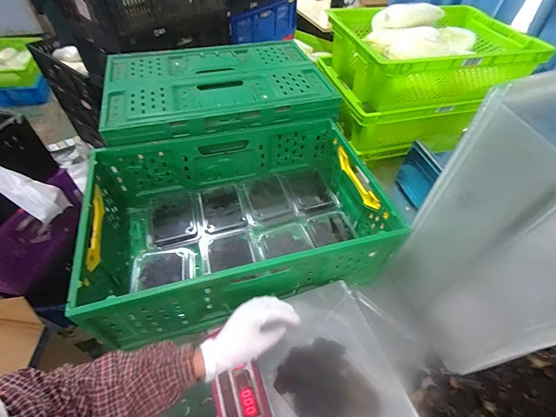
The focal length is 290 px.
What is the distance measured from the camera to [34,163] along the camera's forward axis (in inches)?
40.82

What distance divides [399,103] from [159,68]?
71.1 cm

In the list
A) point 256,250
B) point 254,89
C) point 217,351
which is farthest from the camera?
point 254,89

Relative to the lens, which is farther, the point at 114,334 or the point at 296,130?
the point at 296,130

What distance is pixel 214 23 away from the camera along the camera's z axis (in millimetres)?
1256

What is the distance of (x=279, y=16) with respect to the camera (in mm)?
1623

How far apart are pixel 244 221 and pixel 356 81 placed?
574 mm

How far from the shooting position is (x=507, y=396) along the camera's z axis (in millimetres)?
533

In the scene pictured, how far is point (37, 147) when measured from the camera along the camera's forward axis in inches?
38.33

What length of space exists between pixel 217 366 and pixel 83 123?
5.812 ft

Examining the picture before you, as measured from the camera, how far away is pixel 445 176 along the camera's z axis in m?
0.47

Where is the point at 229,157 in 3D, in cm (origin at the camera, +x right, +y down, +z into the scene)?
(-13.2, -14.0, 78.8)

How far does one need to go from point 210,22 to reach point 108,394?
1.35m

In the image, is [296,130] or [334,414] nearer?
[334,414]

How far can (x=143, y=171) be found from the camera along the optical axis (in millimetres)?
741

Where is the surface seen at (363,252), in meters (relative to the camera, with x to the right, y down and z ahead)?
(0.171, 0.088, 0.571)

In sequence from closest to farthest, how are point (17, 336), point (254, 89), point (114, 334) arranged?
point (114, 334)
point (254, 89)
point (17, 336)

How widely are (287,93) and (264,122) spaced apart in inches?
4.20

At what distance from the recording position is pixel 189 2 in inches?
44.73

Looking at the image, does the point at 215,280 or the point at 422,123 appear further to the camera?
the point at 422,123

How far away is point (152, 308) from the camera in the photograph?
483mm

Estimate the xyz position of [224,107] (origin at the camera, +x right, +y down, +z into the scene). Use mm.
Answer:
(-136, -255, 726)

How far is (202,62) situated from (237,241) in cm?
56.1
